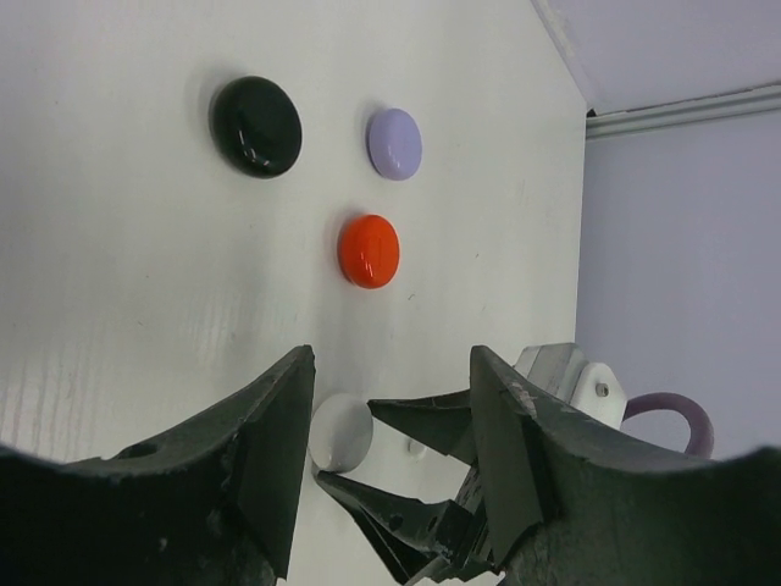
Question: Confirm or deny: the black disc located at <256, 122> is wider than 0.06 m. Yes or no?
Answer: no

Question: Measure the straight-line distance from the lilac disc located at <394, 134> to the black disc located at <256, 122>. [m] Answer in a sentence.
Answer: In the real scene, the lilac disc located at <394, 134> and the black disc located at <256, 122> are separated by 0.117 m, point to point.

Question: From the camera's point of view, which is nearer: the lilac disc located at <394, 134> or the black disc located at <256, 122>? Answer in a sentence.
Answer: Comparing the lilac disc located at <394, 134> and the black disc located at <256, 122>, the smaller distance from the camera belongs to the black disc.

